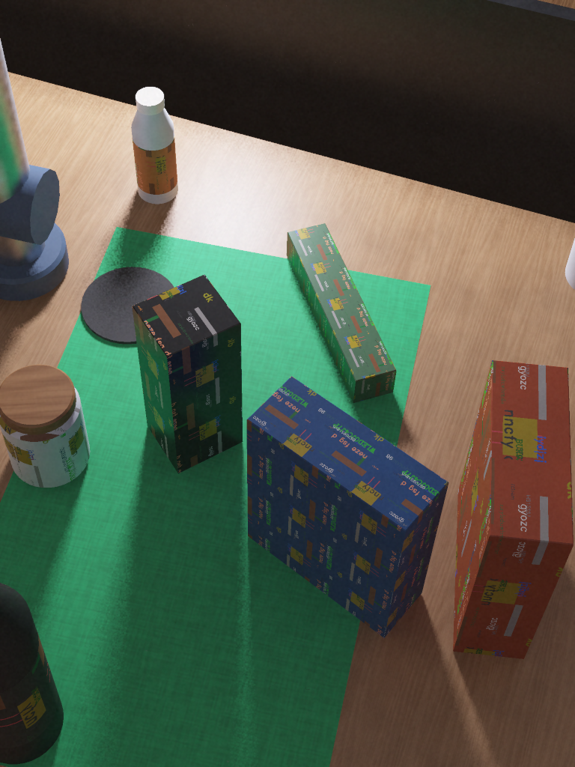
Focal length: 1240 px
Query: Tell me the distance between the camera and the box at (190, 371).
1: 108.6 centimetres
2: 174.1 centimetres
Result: 1
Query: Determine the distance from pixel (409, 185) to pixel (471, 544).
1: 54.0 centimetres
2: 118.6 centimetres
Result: 1
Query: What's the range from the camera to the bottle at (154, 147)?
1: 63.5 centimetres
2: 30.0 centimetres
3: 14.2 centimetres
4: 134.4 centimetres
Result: 4
